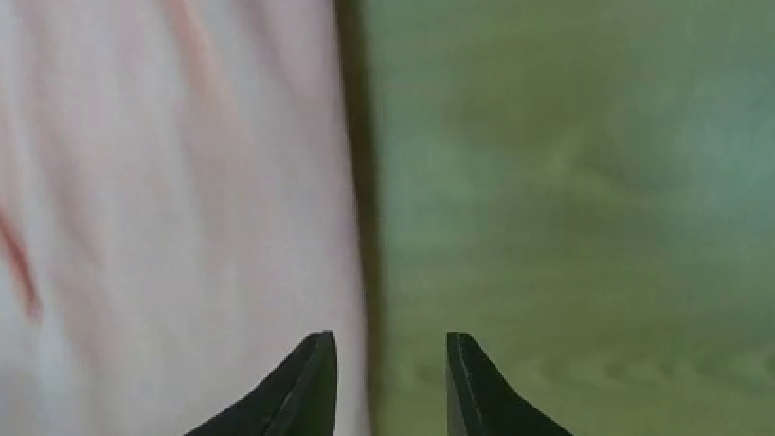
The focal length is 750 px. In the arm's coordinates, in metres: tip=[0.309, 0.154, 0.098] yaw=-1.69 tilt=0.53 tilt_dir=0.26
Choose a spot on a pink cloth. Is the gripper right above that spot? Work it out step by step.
Pink cloth: at (82, 201)
Spot straight below the gripper: (454, 219)
Error right in the image ≈ -0.122 m
Error up in the image ≈ 0.001 m
Image right, in the arm's axes = (cos(yaw), sin(yaw)) = (cos(-1.69), sin(-1.69)) = (-0.119, -0.993)
Image up, in the arm's axes = (-sin(yaw), cos(yaw)) = (0.993, -0.119)
Move = error right × image right + error up × image up = -0.122 × (-0.119, -0.993) + 0.001 × (0.993, -0.119) = (0.016, 0.121) m
Goal = tip + move = (0.309, 0.154) + (0.016, 0.121) = (0.325, 0.275) m
Length of the move = √(0.016² + 0.121²) = 0.122 m
Lined up (within 0.02 m)? 0.122 ≥ 0.02, so no
